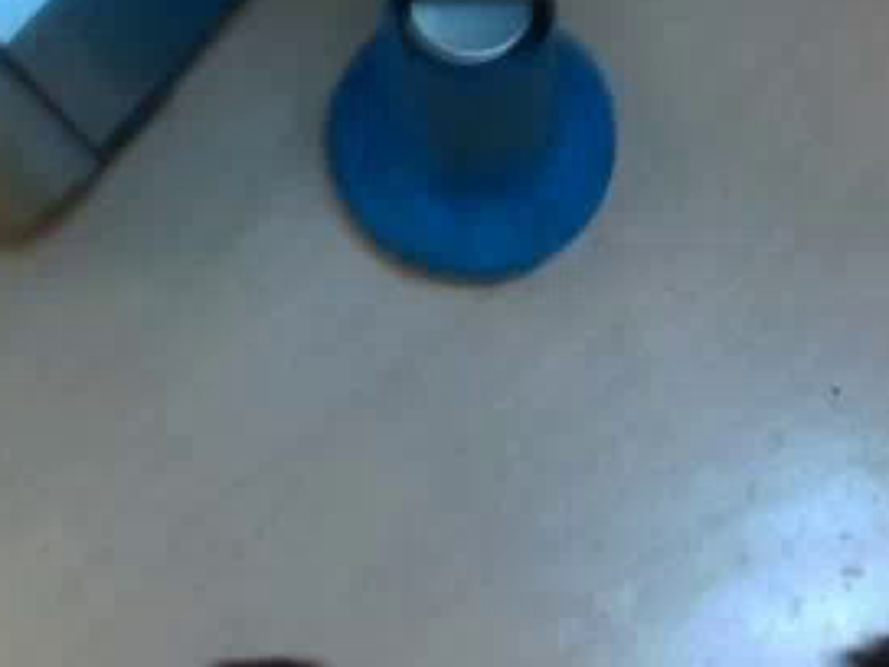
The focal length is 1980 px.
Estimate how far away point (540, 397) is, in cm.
34.5
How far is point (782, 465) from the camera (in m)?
0.344
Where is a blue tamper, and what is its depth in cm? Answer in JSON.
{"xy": [469, 116], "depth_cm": 29.9}
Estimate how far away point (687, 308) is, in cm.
35.0
